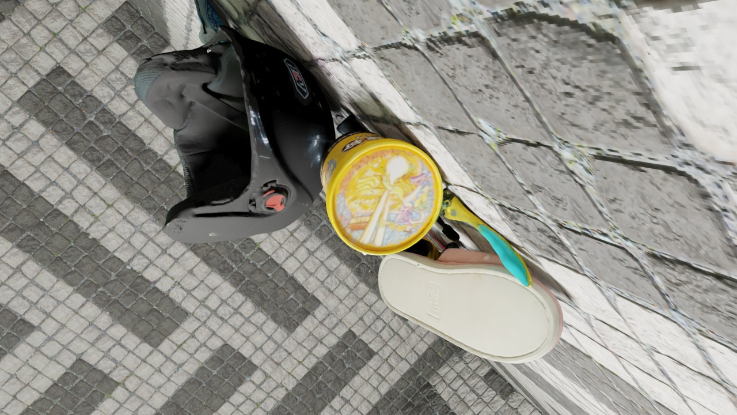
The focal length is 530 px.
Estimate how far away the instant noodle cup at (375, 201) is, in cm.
56.8
